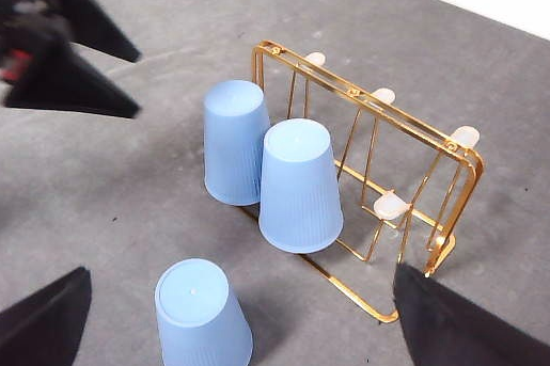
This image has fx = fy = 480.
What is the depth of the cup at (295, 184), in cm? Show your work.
True size ≈ 12.3 cm
Endpoints: (286, 121), (305, 252)
Size in pixels = √((305 - 286)² + (252 - 121)²) = 132 px
Distance = focal length × true size / size in pixels = 480 × 12.3 / 132 = 44.7 cm
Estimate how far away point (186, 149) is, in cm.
60.9
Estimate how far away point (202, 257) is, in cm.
50.6
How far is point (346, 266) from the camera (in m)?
0.490
